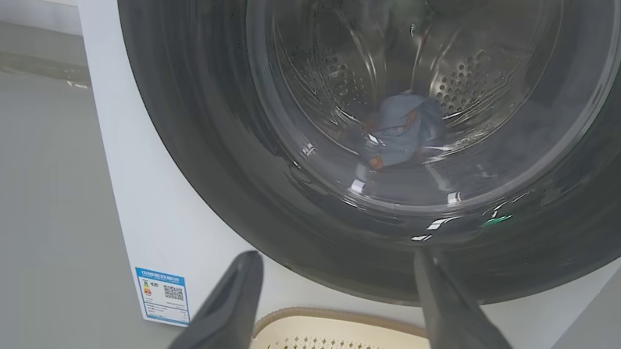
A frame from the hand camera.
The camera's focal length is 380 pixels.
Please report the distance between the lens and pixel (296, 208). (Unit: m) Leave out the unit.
0.380
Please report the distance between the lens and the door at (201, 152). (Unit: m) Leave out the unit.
0.357
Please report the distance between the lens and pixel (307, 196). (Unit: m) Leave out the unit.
0.377
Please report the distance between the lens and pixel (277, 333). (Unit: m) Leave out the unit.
0.474
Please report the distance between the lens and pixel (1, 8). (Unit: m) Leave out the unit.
1.146
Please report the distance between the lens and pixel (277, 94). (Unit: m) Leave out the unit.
0.362
